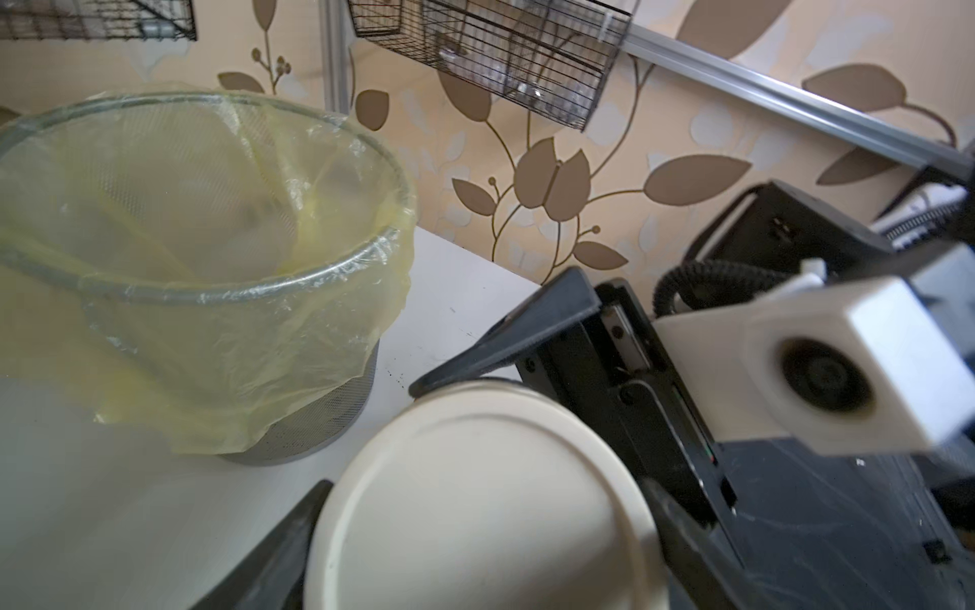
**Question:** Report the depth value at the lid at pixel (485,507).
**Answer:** I'd say 8.0cm.

